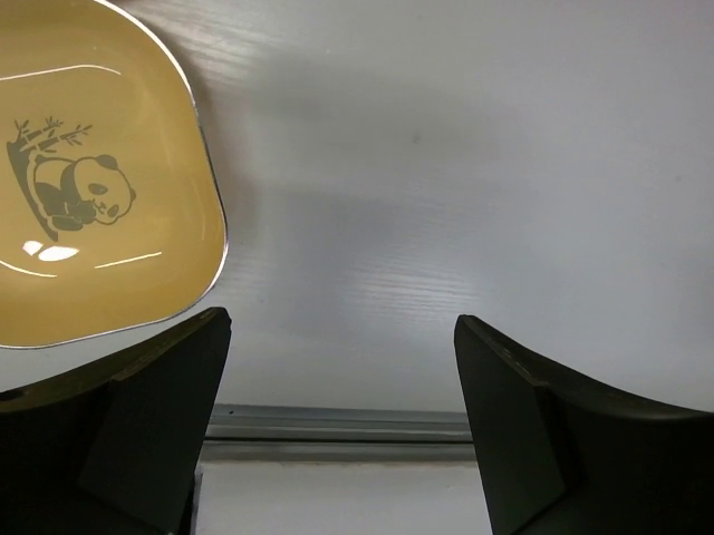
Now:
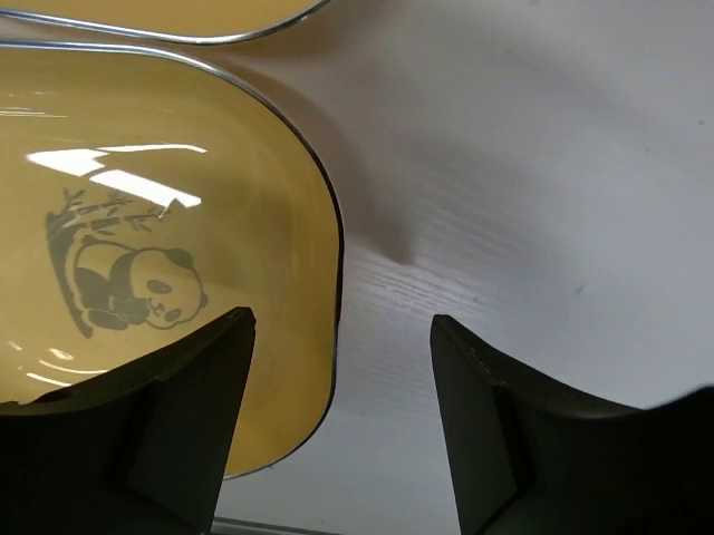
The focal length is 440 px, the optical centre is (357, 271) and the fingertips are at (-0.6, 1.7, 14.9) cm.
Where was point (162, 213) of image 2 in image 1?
[86, 128]
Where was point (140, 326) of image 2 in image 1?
[91, 224]
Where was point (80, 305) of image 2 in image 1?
[44, 214]
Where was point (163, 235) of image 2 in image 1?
[91, 146]
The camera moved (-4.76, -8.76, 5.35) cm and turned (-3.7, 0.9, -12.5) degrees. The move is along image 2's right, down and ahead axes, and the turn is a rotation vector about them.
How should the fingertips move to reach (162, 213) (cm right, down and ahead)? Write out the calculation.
Match in image 1: (86, 128)
Lens distortion: small
Corrected for the turn = (86, 128) rotated by (3.7, -0.9, 12.5) degrees = (111, 36)
Disparity in y = 36 - 213 = -177 px
Pixels from centre = 36 - 271 = -235 px
Depth = (focal length × move down - pixels from centre × move ahead) / disparity = (440 × (-8.76) - (-235) × 5.35) / (-177) = (-3854.4 - (-1257.25)) / (-177) = -2597.15 / (-177) = 14.7 cm
Right of the camera = (x - centre x) × depth / focal length = (162 - 357) × 14.7 / 440 = -6.5 cm
Down from the camera = (y - centre y) × depth / focal length = (213 - 271) × 14.7 / 440 = -1.9 cm
From the fingertips = (right, down, depth) - fingertips = (-6.5, -1.9, 14.7) - (-0.6, 1.7, 14.9) = (-5.9, -3.6, -0.2) cm
If I closed now, would that point be between the fingertips? no
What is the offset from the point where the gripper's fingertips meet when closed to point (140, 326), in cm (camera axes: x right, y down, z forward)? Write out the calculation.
Match in image 1: (91, 224)
Lens distortion: small
Corrected for the turn = (91, 224) rotated by (3.7, -0.9, 12.5) degrees = (98, 136)
Disparity in y = 136 - 326 = -190 px
Pixels from centre = 136 - 271 = -135 px
Depth = (focal length × move down - pixels from centre × move ahead) / disparity = (440 × (-8.76) - (-135) × 5.35) / (-190) = (-3854.4 - (-722.25)) / (-190) = -3132.15 / (-190) = 16.5 cm
Right of the camera = (x - centre x) × depth / focal length = (140 - 357) × 16.5 / 440 = -8.1 cm
Down from the camera = (y - centre y) × depth / focal length = (326 - 271) × 16.5 / 440 = 2.1 cm
From the fingertips = (right, down, depth) - fingertips = (-8.1, 2.1, 16.5) - (-0.6, 1.7, 14.9) = (-7.5, 0.4, 1.6) cm
If I closed now, would that point be between the fingertips? no
